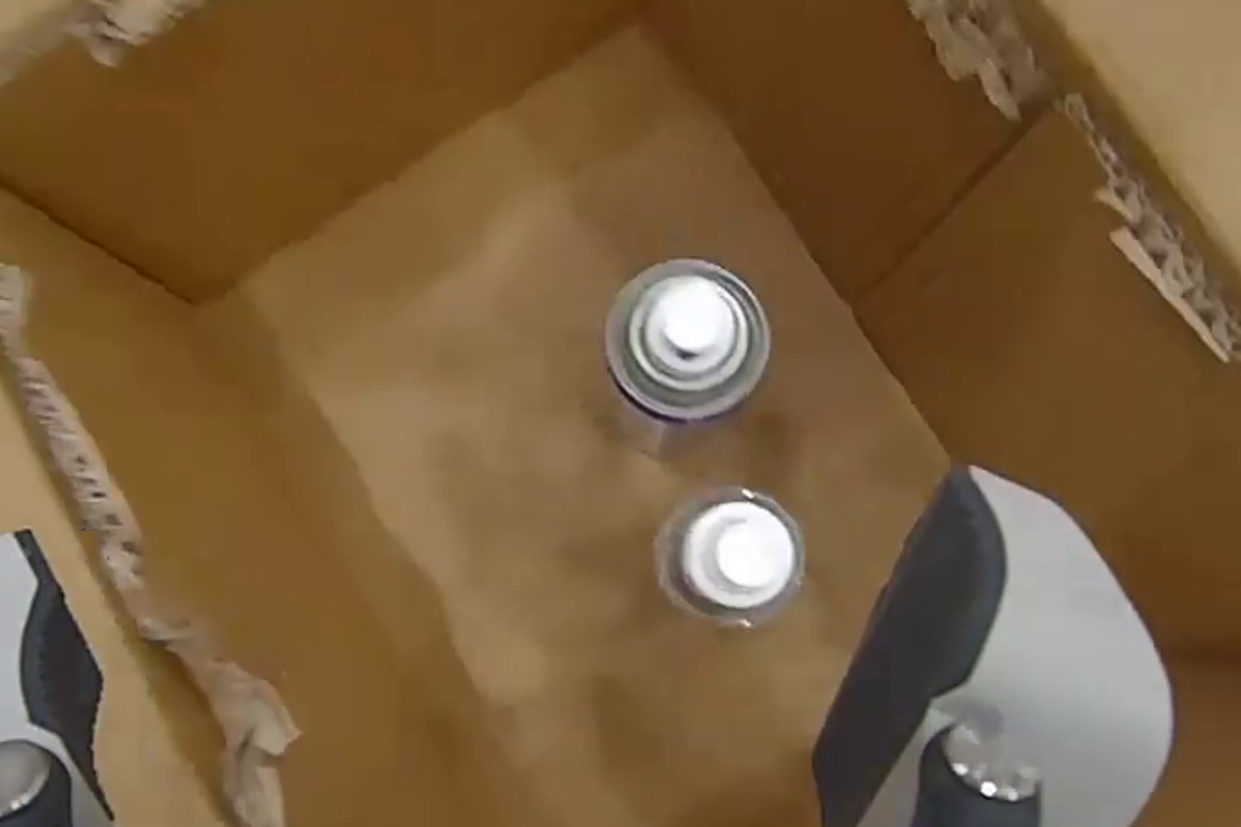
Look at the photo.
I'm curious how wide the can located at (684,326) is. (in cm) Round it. 4
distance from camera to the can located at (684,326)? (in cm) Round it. 23
